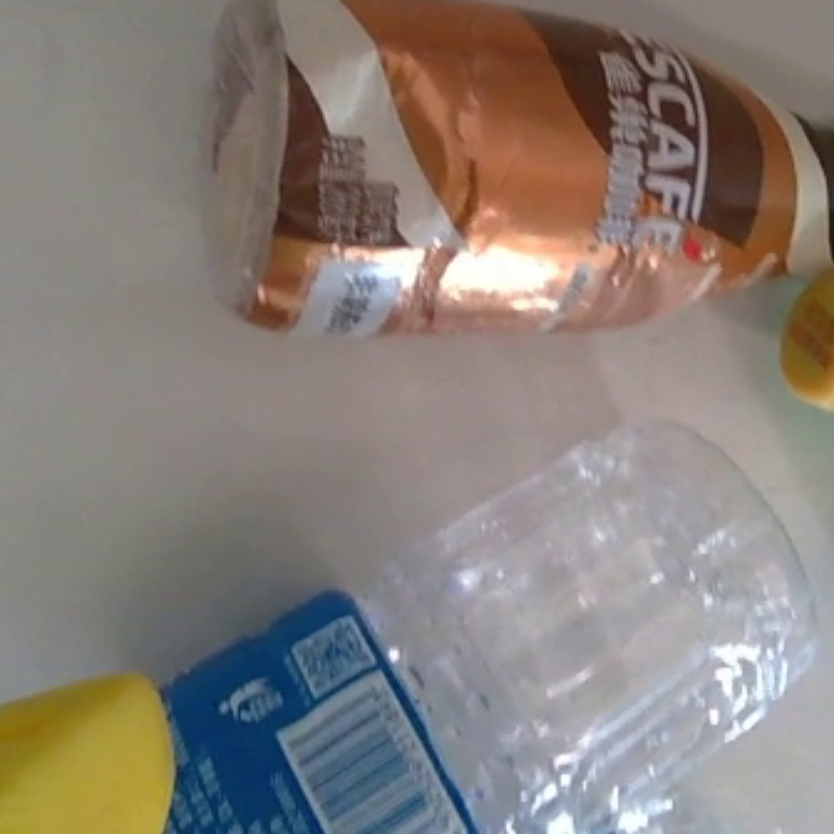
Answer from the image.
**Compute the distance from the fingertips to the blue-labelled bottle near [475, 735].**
Approximately 6.7cm

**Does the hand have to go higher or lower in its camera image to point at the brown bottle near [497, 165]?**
Up

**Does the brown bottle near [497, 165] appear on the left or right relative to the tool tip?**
Left

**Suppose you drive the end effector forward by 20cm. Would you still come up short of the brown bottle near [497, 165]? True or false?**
False

